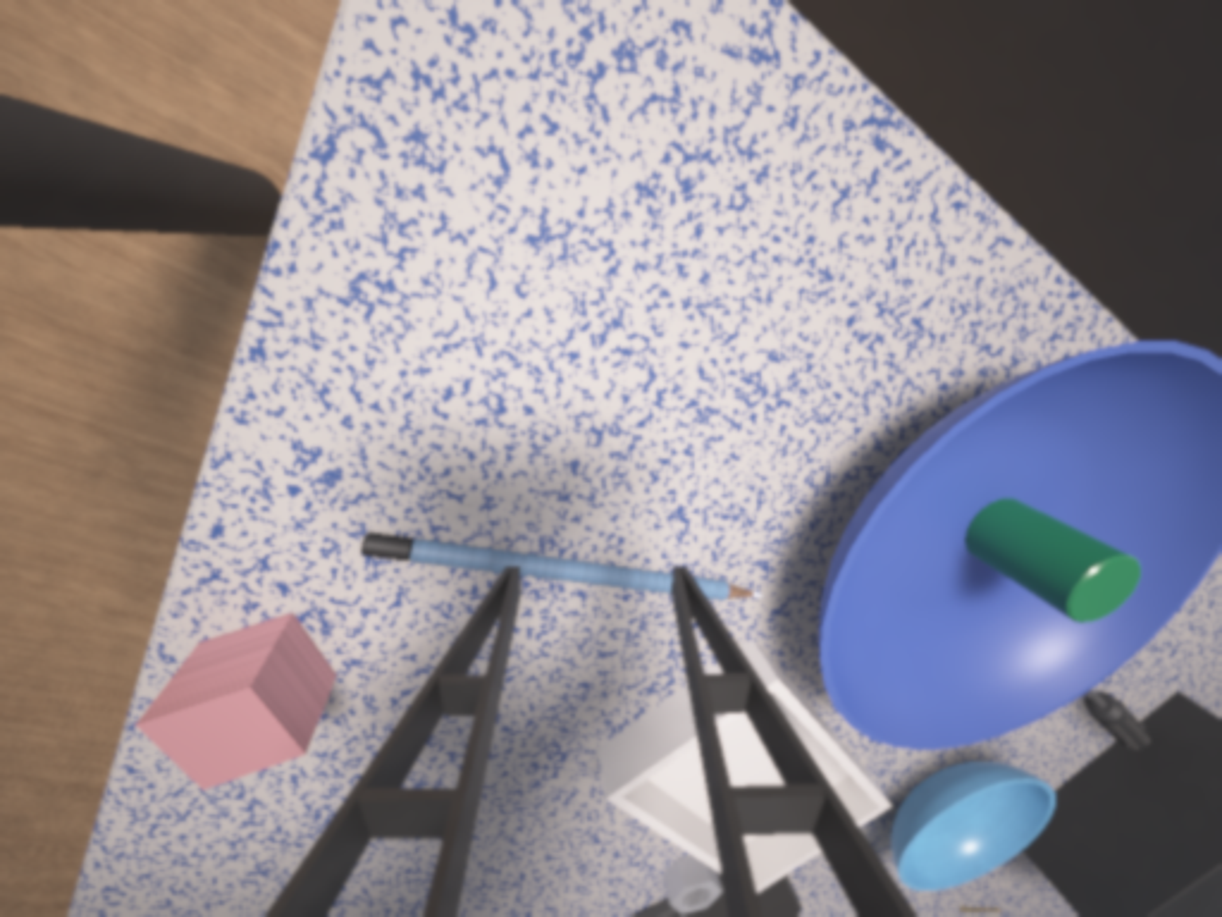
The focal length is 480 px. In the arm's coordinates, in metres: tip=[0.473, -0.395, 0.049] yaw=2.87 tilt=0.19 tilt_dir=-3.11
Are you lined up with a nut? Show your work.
Nut: pixel (686, 879)
Spot straight below the gripper: (567, 472)
Offset right in the picture ~ 0.058 m
Offset up in the picture ~ -0.238 m
Picture right, in the arm's axes = (cos(yaw), sin(yaw)) = (cos(2.87), sin(2.87)) = (-0.963, 0.268)
Picture up, in the arm's axes = (-sin(yaw), cos(yaw)) = (-0.268, -0.963)
Move = offset right * picture right + offset up * picture up = 0.058 * (-0.963, 0.268) + (-0.238) * (-0.268, -0.963) = (0.008, 0.245) m
New position = tip + move = (0.473, -0.395) + (0.008, 0.245) = (0.481, -0.150) m
Distance to move = sqrt(0.008**2 + 0.245**2) = 0.245 m
Lined up (within 0.02 m)? 0.245 >= 0.02, so no
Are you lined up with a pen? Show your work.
Pen: pixel (535, 564)
Spot straight below the gripper: (567, 472)
Offset right in the picture ~ -0.011 m
Offset up in the picture ~ -0.030 m
Picture right, in the arm's axes = (cos(yaw), sin(yaw)) = (cos(2.87), sin(2.87)) = (-0.963, 0.268)
Picture up, in the arm's axes = (-sin(yaw), cos(yaw)) = (-0.268, -0.963)
Move = offset right * picture right + offset up * picture up = -0.011 * (-0.963, 0.268) + (-0.030) * (-0.268, -0.963) = (0.019, 0.026) m
New position = tip + move = (0.473, -0.395) + (0.019, 0.026) = (0.492, -0.369) m
Distance to move = sqrt(0.019**2 + 0.026**2) = 0.032 m
Lined up (within 0.02 m)? 0.032 >= 0.02, so no
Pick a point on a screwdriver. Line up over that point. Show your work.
Screwdriver: pixel (1115, 719)
Spot straight below the gripper: (567, 472)
Offset right in the picture ~ 0.302 m
Offset up in the picture ~ -0.167 m
Picture right, in the arm's axes = (cos(yaw), sin(yaw)) = (cos(2.87), sin(2.87)) = (-0.963, 0.268)
Picture up, in the arm's axes = (-sin(yaw), cos(yaw)) = (-0.268, -0.963)
Move = offset right * picture right + offset up * picture up = 0.302 * (-0.963, 0.268) + (-0.167) * (-0.268, -0.963) = (-0.246, 0.242) m
New position = tip + move = (0.473, -0.395) + (-0.246, 0.242) = (0.227, -0.153) m
Distance to move = sqrt((-0.246)**2 + 0.242**2) = 0.345 m
Already lined up (within 0.02 m)? 0.345 >= 0.02, so no
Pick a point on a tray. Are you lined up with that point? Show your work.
Tray: pixel (683, 789)
Spot straight below the gripper: (567, 472)
Offset right in the picture ~ 0.054 m
Offset up in the picture ~ -0.174 m
Picture right, in the arm's axes = (cos(yaw), sin(yaw)) = (cos(2.87), sin(2.87)) = (-0.963, 0.268)
Picture up, in the arm's axes = (-sin(yaw), cos(yaw)) = (-0.268, -0.963)
Move = offset right * picture right + offset up * picture up = 0.054 * (-0.963, 0.268) + (-0.174) * (-0.268, -0.963) = (-0.005, 0.182) m
New position = tip + move = (0.473, -0.395) + (-0.005, 0.182) = (0.468, -0.213) m
Distance to move = sqrt((-0.005)**2 + 0.182**2) = 0.182 m
Lined up (within 0.02 m)? 0.182 >= 0.02, so no
